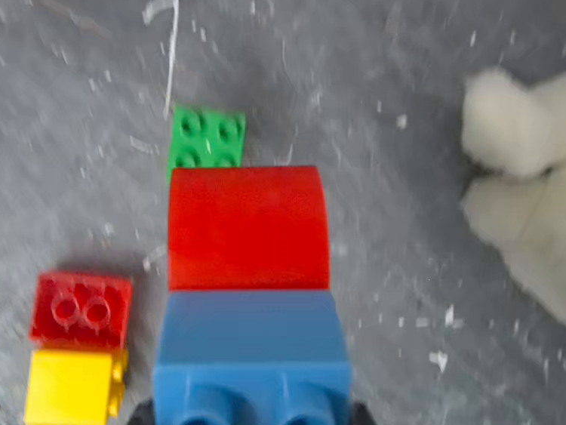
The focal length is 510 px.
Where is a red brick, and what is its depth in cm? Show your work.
Location: (246, 229)
Opposite edges: (168, 229), (328, 227)
Size in pixels = sqrt((328 - 168)^2 + (229 - 227)^2) = 160 px
Real size ≈ 3.1 cm
Distance from the camera = focal length * real size / size in pixels = 510 * 3.1 / 160 = 9.9 cm
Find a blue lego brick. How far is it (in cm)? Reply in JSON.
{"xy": [251, 420], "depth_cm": 7.9}
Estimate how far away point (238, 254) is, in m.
0.098
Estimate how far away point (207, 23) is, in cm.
30.0
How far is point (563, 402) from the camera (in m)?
0.304
